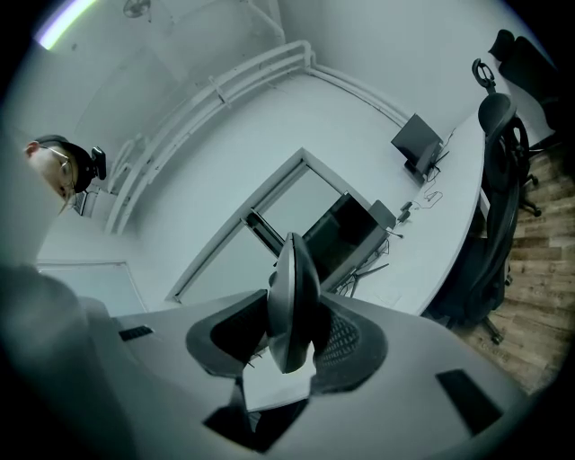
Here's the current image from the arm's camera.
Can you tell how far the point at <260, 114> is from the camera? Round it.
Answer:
The point at <260, 114> sits about 120 cm away.
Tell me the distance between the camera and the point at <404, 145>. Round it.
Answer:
75 cm from the camera.
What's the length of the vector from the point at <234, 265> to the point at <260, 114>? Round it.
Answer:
About 158 cm.
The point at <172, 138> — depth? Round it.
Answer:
That's 97 cm.
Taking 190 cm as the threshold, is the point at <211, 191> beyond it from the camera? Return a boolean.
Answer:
false
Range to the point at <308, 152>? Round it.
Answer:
Around 107 cm.
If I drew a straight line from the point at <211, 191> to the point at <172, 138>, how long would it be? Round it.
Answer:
About 73 cm.
